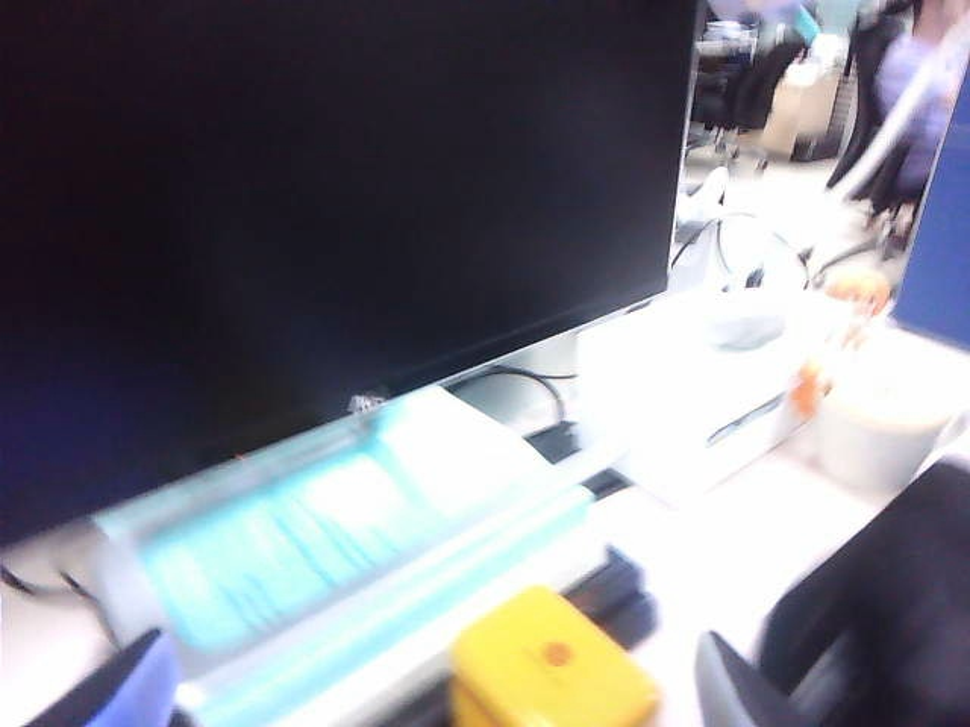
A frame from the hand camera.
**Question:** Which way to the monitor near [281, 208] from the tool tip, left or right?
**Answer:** left

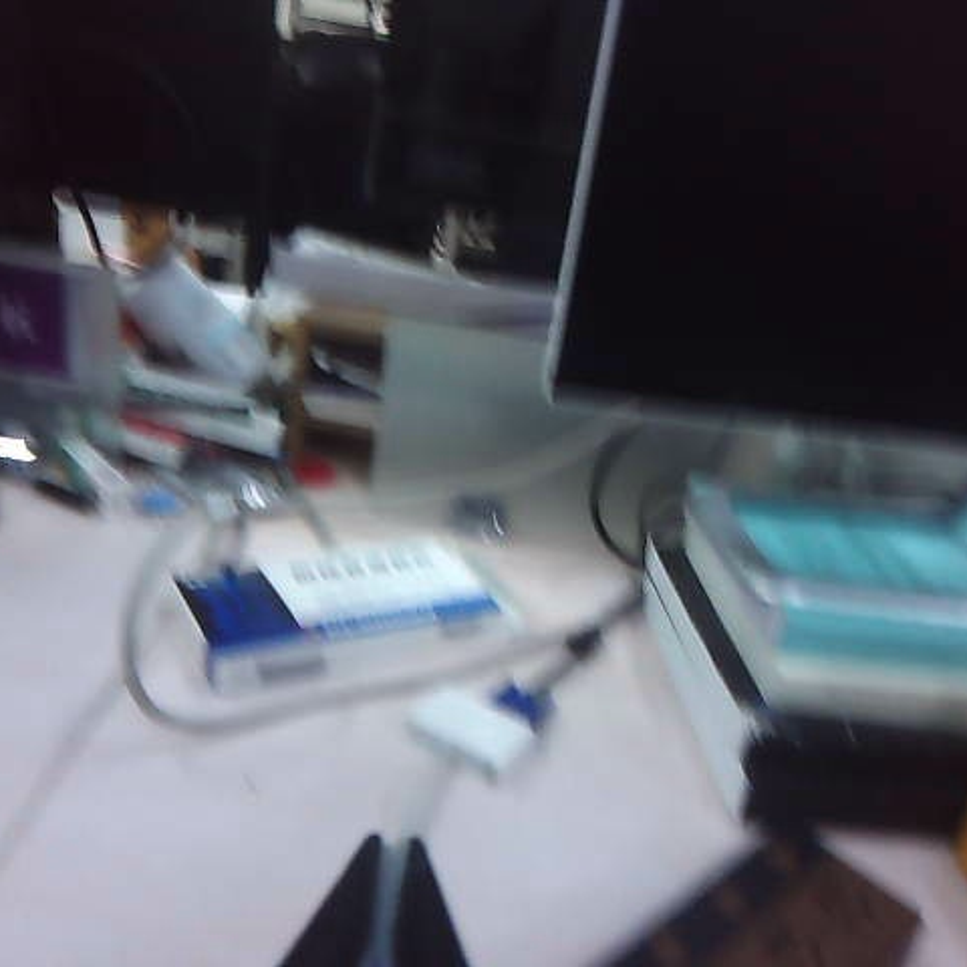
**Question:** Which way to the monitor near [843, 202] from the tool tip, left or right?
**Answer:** right

